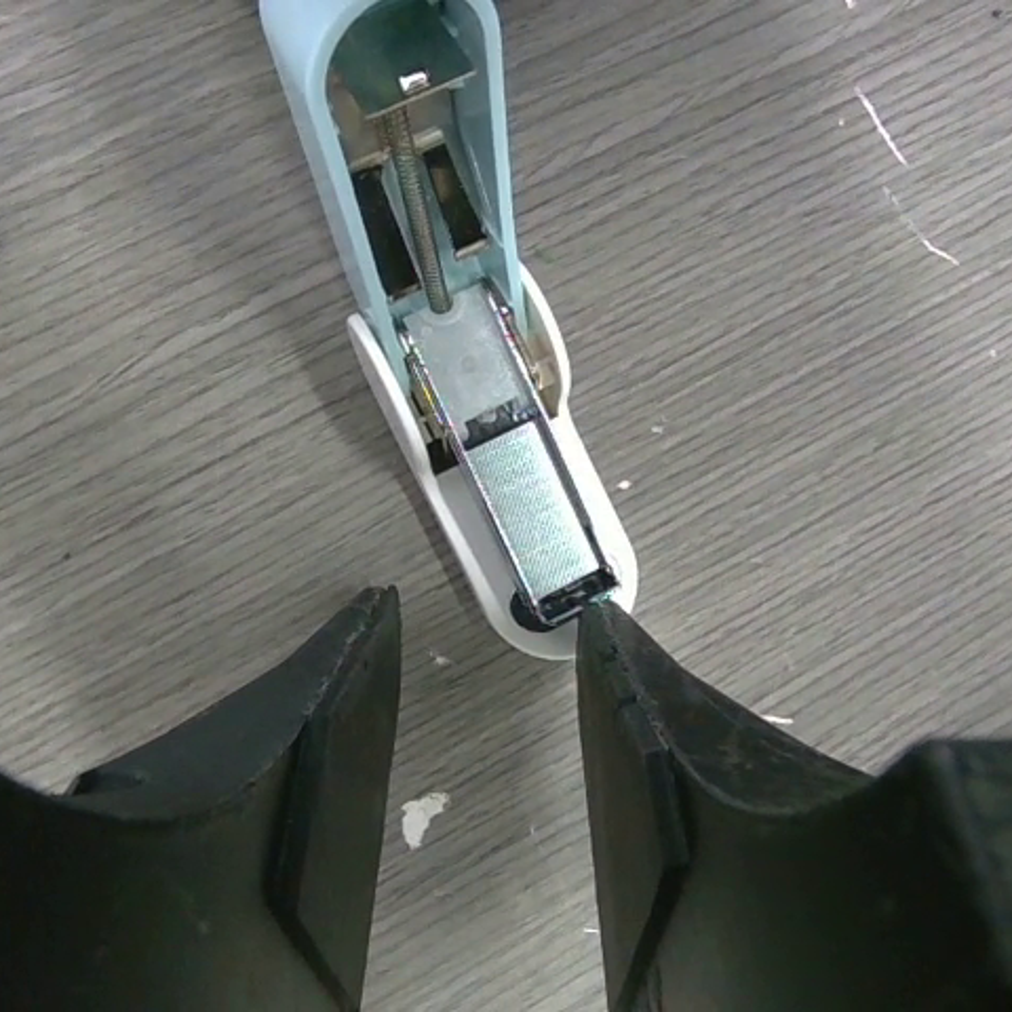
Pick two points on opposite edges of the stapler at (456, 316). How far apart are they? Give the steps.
Real span ≈ 3.1 cm
Edge pixels: (353, 346), (541, 293)
Apparent span = √((541 - 353)² + (346 - 293)²) = 195 px
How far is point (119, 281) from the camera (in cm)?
14.9
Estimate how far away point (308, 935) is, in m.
0.080
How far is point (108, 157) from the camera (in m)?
0.149
